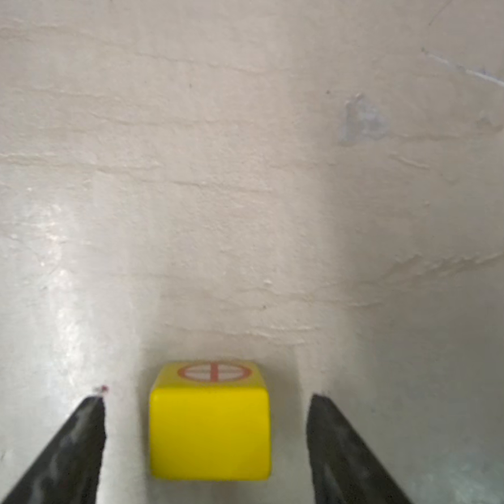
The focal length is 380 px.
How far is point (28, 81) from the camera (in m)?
0.135
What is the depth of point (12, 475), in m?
0.117
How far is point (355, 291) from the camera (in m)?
0.124
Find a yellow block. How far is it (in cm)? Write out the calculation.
Position in the image: (210, 397)
Edge pixels: (149, 421), (269, 420)
Size in the image = √((269 − 149)² + (421 − 420)²) = 120 px
Real size ≈ 2.9 cm
Distance = focal length × real size ÷ size in the image = 380 × 2.9 ÷ 120 = 9.2 cm
